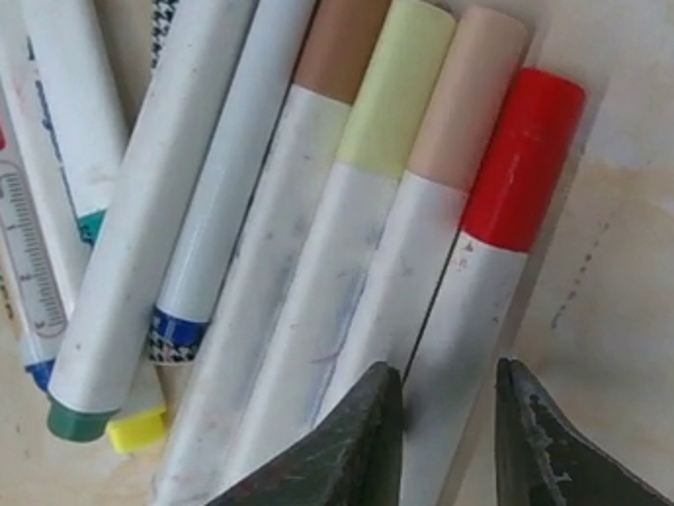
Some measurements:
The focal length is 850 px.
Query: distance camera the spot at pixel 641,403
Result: 14.5 cm.
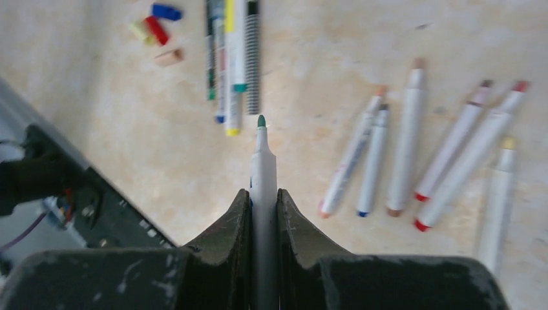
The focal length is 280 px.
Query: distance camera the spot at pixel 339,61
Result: 21.5 cm.
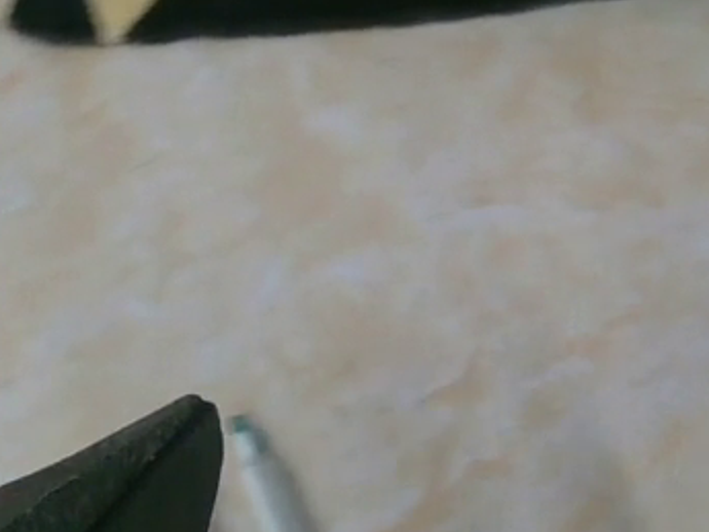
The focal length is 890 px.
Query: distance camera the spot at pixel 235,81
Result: 35.0 cm.
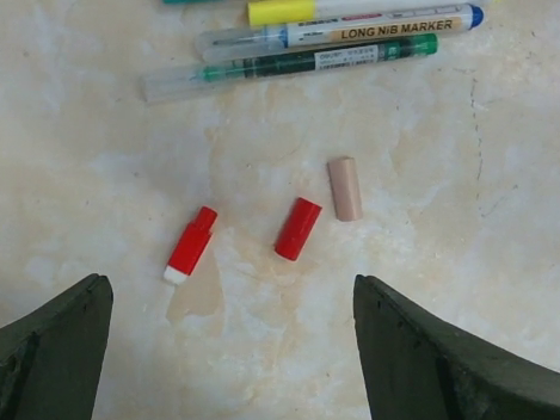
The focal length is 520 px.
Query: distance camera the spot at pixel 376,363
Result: 12.6 cm.
